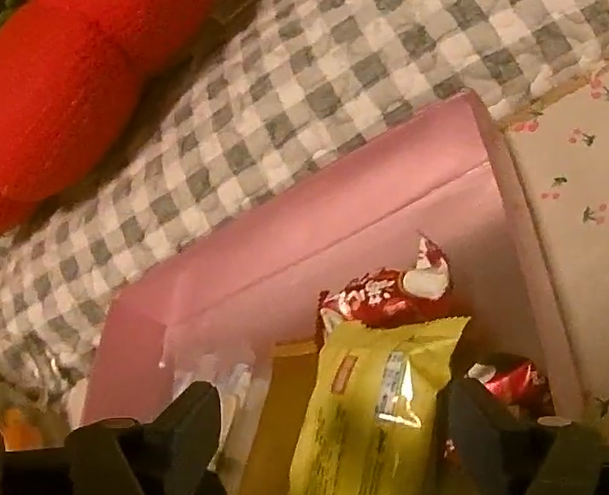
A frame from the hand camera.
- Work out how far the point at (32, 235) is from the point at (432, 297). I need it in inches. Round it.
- About 14 in
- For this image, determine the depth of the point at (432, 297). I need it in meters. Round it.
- About 0.24 m
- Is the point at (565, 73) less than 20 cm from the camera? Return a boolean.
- False
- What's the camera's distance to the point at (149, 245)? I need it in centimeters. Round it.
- About 40 cm
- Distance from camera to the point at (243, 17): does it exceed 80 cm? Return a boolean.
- False
